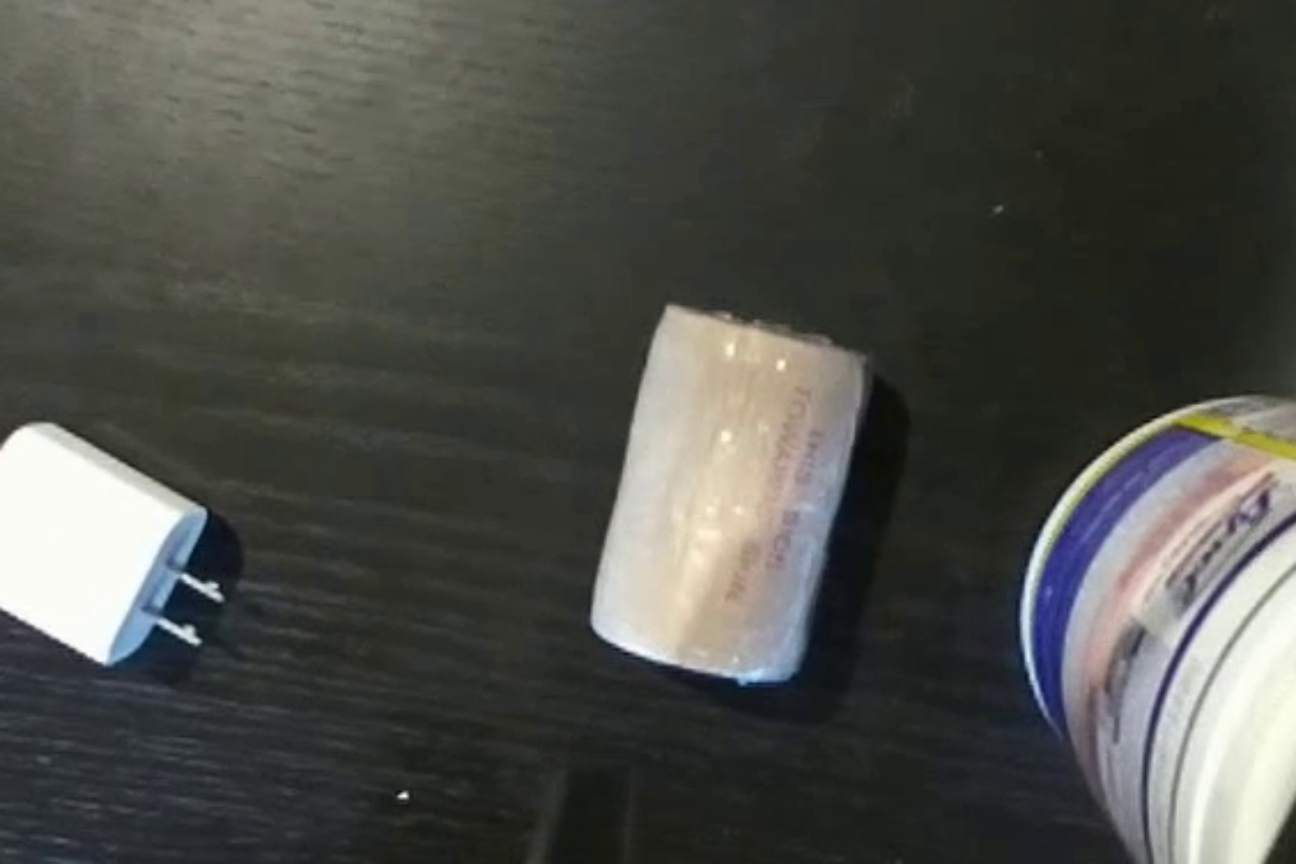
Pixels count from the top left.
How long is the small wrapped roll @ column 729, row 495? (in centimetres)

My estimate is 7.7cm.

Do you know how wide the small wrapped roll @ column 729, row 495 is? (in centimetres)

About 4.9cm across.

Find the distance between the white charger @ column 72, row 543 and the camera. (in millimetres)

The depth is 397mm.

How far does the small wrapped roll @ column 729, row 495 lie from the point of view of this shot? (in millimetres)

372mm, roughly.

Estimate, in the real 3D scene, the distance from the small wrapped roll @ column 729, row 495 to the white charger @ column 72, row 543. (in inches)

Roughly 6.2in in a straight line.

